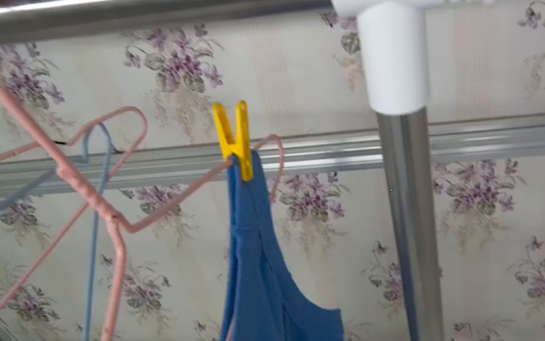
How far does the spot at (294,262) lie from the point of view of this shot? 68.6 centimeters
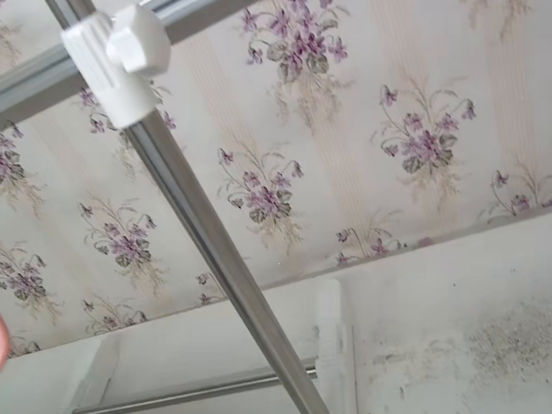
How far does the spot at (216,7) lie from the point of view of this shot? 51.6 centimeters
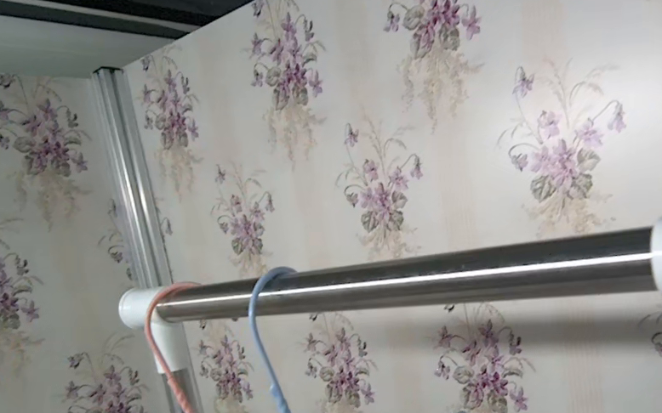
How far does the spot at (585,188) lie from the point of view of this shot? 51.1 centimeters
